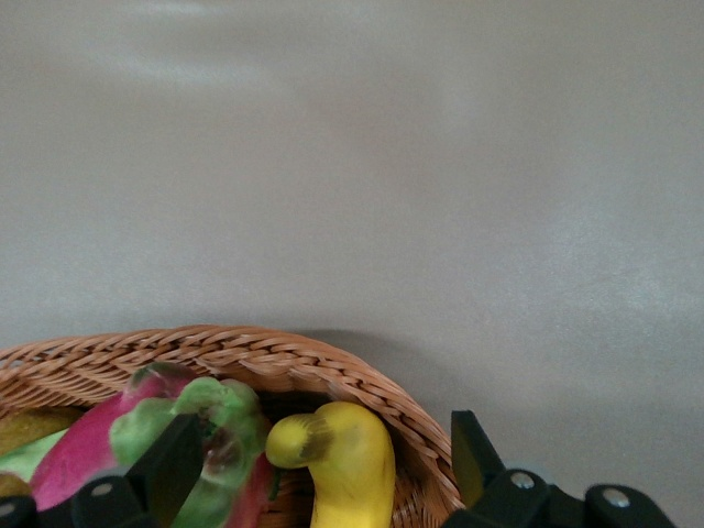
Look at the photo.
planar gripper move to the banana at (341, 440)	Right: 0.01 m / down: 0.02 m.
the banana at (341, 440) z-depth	0.18 m.
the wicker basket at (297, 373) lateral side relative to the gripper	Left.
